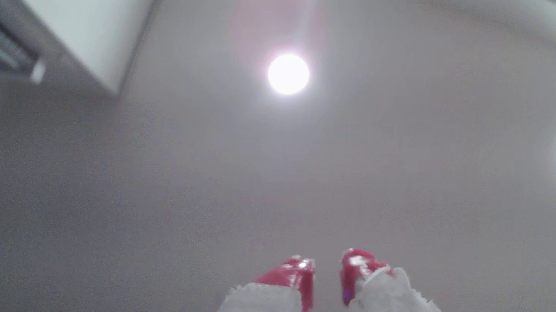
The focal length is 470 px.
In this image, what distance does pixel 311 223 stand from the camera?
36.97 inches

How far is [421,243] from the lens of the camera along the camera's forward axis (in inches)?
36.41

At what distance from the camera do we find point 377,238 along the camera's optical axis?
930 millimetres

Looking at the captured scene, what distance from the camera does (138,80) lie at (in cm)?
100.5

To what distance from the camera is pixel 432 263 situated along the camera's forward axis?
0.917m

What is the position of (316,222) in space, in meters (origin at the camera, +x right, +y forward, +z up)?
(0.077, 0.939, -0.136)

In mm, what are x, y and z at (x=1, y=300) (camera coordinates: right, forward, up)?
(-725, 931, -367)

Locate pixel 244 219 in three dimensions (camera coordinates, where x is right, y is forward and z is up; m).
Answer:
(-0.068, 0.945, -0.130)

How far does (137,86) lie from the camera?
3.289 ft

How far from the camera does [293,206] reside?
94.6cm

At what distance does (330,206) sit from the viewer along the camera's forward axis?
94.4 cm

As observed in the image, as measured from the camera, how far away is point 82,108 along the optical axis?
1.000 meters
